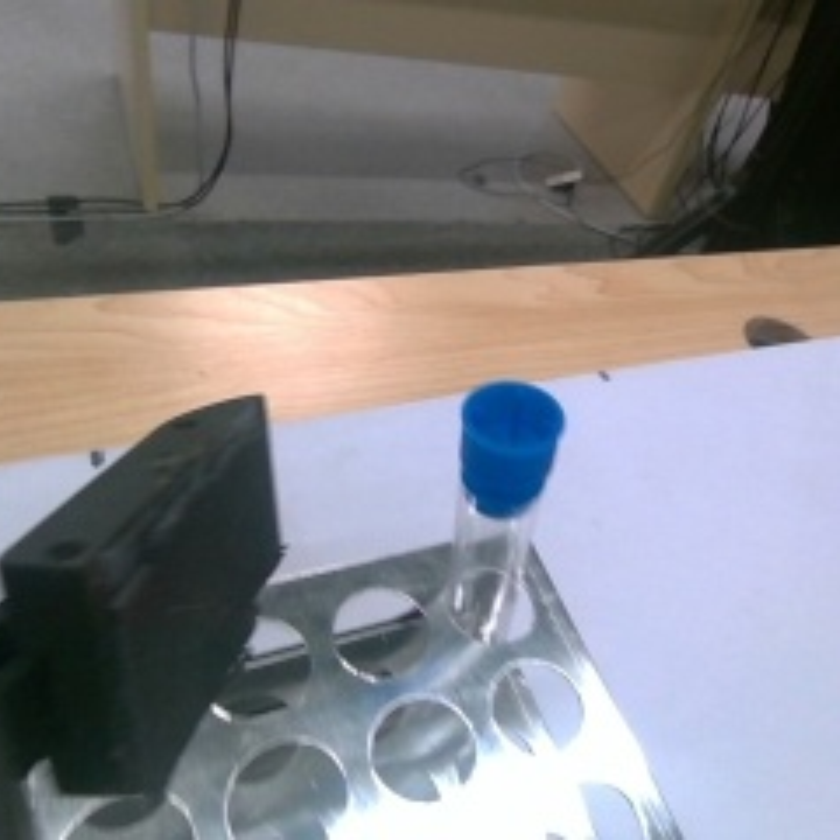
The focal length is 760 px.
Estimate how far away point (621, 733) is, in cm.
14.4
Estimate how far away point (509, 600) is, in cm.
15.8
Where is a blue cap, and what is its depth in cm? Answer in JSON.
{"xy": [512, 411], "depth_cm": 12.3}
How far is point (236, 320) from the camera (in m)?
0.329
